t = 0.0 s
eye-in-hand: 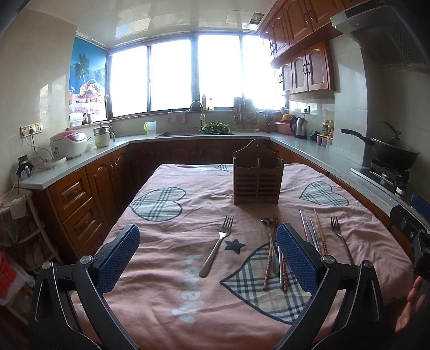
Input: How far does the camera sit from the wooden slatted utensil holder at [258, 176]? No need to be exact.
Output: 45cm
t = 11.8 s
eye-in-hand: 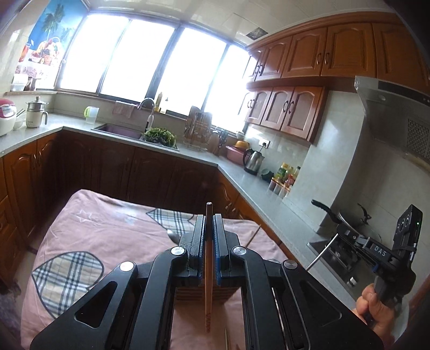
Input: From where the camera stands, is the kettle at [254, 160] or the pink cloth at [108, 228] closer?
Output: the pink cloth
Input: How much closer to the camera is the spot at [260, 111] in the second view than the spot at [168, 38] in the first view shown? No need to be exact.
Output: 24cm
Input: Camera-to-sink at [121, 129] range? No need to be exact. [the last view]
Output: 144cm
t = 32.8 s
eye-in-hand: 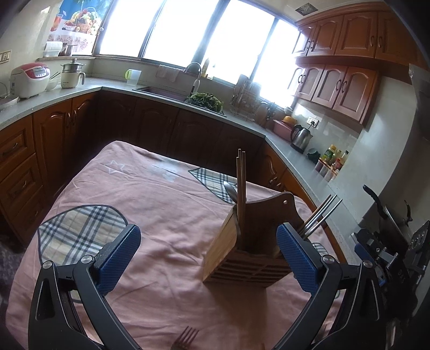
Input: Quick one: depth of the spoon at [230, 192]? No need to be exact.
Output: 21cm
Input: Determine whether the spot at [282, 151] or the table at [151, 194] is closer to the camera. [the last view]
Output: the table at [151, 194]
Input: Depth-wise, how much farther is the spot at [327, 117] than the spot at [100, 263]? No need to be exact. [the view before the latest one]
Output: 52cm
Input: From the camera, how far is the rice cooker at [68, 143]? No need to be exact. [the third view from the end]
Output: 88cm
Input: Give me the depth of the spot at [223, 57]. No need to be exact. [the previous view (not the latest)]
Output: 172cm
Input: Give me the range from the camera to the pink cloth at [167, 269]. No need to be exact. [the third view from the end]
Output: 27cm
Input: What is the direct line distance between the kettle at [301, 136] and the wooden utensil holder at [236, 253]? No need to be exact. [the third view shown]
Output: 143cm
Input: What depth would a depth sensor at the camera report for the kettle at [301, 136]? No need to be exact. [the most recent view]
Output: 129cm
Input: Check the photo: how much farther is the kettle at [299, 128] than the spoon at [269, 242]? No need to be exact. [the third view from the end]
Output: 115cm
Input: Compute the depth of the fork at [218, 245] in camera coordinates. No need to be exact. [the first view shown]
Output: 32cm
